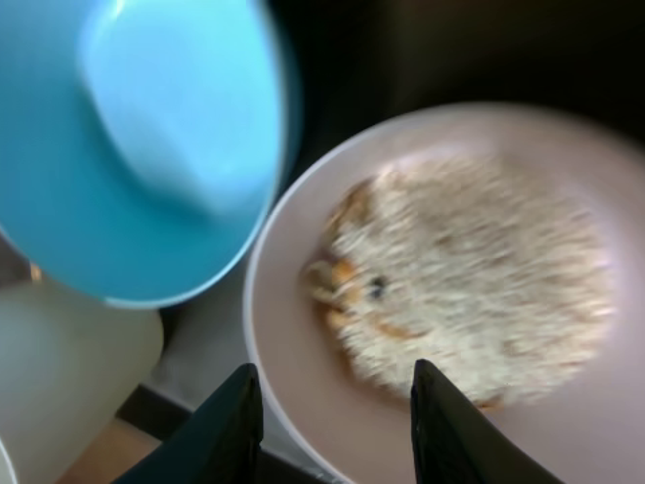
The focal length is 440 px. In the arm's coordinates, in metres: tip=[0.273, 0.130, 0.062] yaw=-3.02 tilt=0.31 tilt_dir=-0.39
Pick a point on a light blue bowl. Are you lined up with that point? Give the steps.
Light blue bowl: at (114, 241)
Going straight down, the gripper lands at: (377, 289)
Offset right in the picture ≈ -0.096 m
Offset up in the picture ≈ 0.015 m
Picture right, in the arm's axes = (cos(yaw), sin(yaw)) = (cos(-3.02), sin(-3.02)) = (-0.993, -0.121)
Picture up, in the arm's axes = (-sin(yaw), cos(yaw)) = (0.121, -0.993)
Move = offset right × picture right + offset up × picture up = -0.096 × (-0.993, -0.121) + 0.015 × (0.121, -0.993) = (0.097, -0.003) m
Target = tip + move = (0.273, 0.130) + (0.097, -0.003) = (0.370, 0.127) m
Distance to move = √(0.097² + (-0.003)²) = 0.097 m
Lined up (within 0.02 m)? 0.097 ≥ 0.02, so no
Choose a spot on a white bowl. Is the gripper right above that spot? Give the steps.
White bowl: at (632, 425)
Going straight down, the gripper lands at: (377, 289)
Offset right in the picture ≈ 0.084 m
Offset up in the picture ≈ -0.035 m
Picture right, in the arm's axes = (cos(yaw), sin(yaw)) = (cos(-3.02), sin(-3.02)) = (-0.993, -0.121)
Picture up, in the arm's axes = (-sin(yaw), cos(yaw)) = (0.121, -0.993)
Move = offset right × picture right + offset up × picture up = 0.084 × (-0.993, -0.121) + (-0.035) × (0.121, -0.993) = (-0.088, 0.025) m
Target = tip + move = (0.273, 0.130) + (-0.088, 0.025) = (0.185, 0.155) m
Distance to move = √((-0.088)² + 0.025²) = 0.091 m
Lined up (within 0.02 m)? 0.091 ≥ 0.02, so no
